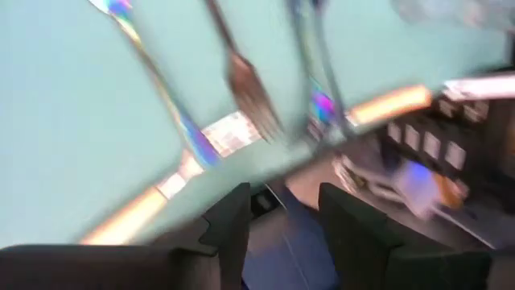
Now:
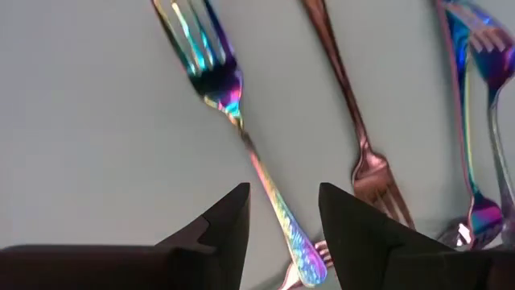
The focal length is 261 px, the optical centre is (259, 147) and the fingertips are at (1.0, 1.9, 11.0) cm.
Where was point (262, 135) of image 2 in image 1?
[157, 47]
